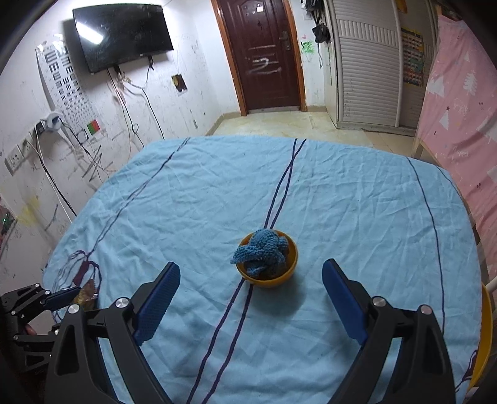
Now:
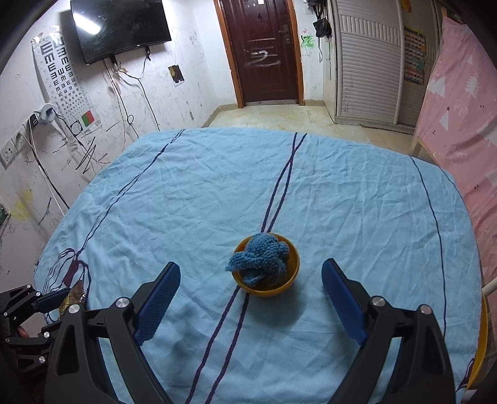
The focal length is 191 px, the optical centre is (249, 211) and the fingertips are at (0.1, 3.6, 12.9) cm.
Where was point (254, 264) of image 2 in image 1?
[256, 255]
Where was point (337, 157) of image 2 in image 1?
[335, 160]
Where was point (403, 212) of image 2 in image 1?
[399, 208]
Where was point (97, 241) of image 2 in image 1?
[107, 243]
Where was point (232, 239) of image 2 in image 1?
[236, 237]
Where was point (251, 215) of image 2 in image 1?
[254, 216]
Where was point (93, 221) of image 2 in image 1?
[103, 225]
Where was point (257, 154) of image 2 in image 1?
[259, 160]
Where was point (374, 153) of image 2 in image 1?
[370, 155]
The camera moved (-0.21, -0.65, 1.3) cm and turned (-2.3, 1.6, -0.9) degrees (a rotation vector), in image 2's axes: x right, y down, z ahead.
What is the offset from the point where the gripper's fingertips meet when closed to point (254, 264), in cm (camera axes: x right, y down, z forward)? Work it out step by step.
Same point in image 1: (256, 255)
Lens distortion: small
Corrected for the turn = (256, 255) rotated by (2.3, -1.6, 0.9) degrees = (250, 247)
Shift in y = 247 - 264 = -17 px
Pixels from centre = 247 - 211 = 36 px
Depth = (focal length * move down - pixels from centre * move ahead) / shift = (191 * (-0.65) - 36 * 1.3) / (-17) = (-124.15 - 46.8) / (-17) = -170.95 / (-17) = 10.1 cm
Right of the camera = (x - centre x) * depth / focal length = (254 - 249) * 10.1 / 191 = 0.3 cm
Down from the camera = (y - centre y) * depth / focal length = (264 - 211) * 10.1 / 191 = 2.8 cm
Offset = (right, down, depth) - fingertips = (0.3, 2.8, 10.1) - (0.1, 3.6, 12.9) = (0.2, -0.8, -2.8) cm
Would the fingertips close on that exact spot? maybe
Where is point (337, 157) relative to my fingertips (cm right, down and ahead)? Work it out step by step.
Same point in image 1: (335, 160)
Lens distortion: too large to triangulate
Depth by eye: about 19.8 cm
Right of the camera: about 10.2 cm
Down from the camera: about -6.3 cm
Offset = (right, down, depth) - fingertips = (10.2, -6.3, 19.8) - (0.1, 3.6, 12.9) = (10.1, -9.9, 6.9) cm
Would the fingertips close on that exact spot? no
